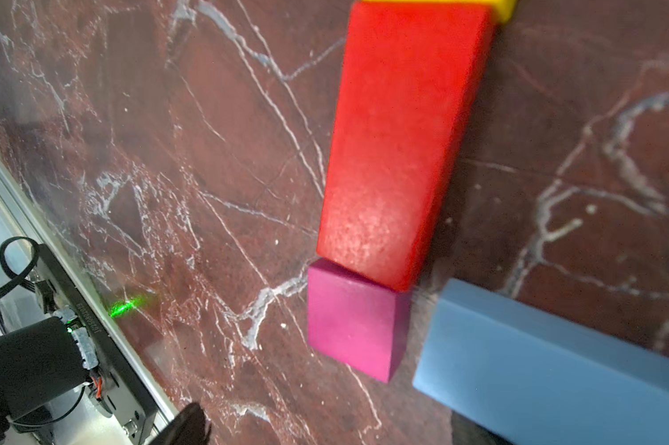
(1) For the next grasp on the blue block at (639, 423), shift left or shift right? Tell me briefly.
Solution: Confirmed: right.
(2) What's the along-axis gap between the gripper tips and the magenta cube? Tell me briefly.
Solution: About 0.9 cm.
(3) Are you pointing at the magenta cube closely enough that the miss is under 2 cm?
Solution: No.
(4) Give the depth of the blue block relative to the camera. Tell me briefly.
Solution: 5.9 cm.
